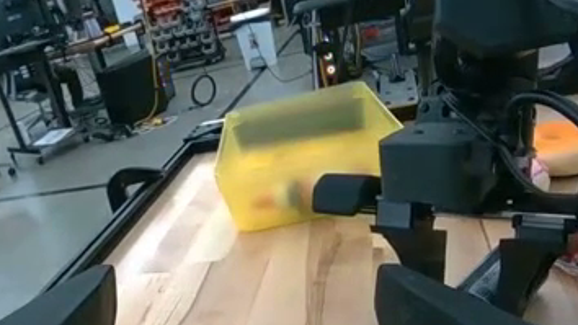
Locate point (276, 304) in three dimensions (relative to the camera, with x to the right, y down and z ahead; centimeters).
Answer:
(-1.1, 11.0, 40.7)

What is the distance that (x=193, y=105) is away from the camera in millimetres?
5092

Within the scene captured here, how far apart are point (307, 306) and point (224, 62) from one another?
6.001m

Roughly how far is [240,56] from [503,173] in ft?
20.331

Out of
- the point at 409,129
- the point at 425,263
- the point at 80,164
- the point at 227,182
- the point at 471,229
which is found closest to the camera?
the point at 409,129

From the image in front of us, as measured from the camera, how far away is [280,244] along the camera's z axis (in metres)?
0.498

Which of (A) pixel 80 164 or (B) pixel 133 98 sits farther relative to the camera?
(B) pixel 133 98

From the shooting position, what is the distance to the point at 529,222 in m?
0.301

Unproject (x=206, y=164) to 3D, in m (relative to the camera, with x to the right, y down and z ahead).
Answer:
(-0.122, 0.002, 0.762)

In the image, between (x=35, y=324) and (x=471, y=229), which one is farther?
(x=471, y=229)

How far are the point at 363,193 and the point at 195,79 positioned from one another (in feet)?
17.666

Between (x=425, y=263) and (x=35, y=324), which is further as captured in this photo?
(x=425, y=263)

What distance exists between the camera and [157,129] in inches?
181.12

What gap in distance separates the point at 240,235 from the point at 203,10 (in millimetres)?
5384

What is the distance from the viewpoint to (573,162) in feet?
1.642

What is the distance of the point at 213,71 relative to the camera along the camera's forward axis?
6006 mm

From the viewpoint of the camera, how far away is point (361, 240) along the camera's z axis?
0.474 metres

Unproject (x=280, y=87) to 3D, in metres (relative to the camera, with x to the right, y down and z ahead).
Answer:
(-0.106, -0.691, 4.988)

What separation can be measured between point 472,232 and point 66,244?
2.720 m

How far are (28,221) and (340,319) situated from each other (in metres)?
3.313

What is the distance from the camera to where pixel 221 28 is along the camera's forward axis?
19.702 feet

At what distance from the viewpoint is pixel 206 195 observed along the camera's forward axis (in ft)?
2.117

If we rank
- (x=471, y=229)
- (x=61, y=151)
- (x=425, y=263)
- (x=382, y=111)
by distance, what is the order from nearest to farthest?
(x=425, y=263), (x=471, y=229), (x=382, y=111), (x=61, y=151)
